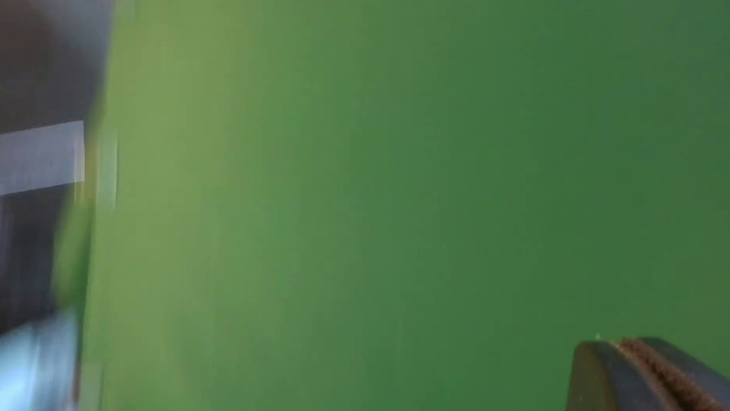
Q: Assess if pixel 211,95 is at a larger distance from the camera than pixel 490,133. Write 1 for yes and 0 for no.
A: 1
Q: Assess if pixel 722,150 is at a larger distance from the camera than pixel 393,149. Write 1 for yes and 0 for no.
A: 0
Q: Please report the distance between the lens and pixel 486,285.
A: Depth: 55 centimetres.
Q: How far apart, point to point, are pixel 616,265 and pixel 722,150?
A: About 11 centimetres.
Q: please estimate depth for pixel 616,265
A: 52 centimetres.
